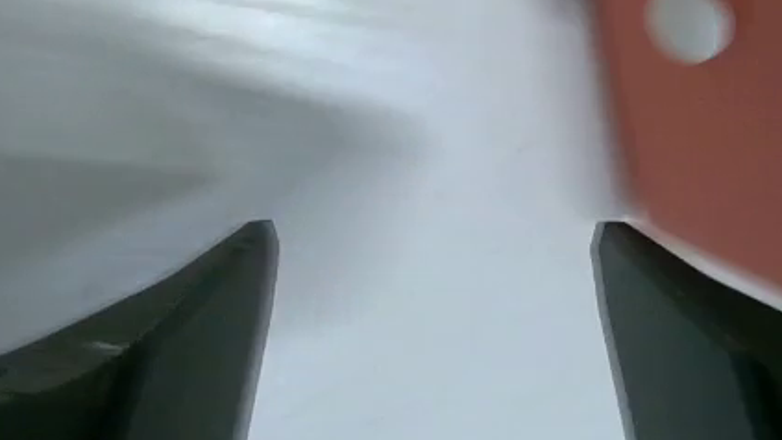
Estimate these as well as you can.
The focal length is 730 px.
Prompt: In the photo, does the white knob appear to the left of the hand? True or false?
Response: false

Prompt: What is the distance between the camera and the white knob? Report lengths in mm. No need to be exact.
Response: 185 mm

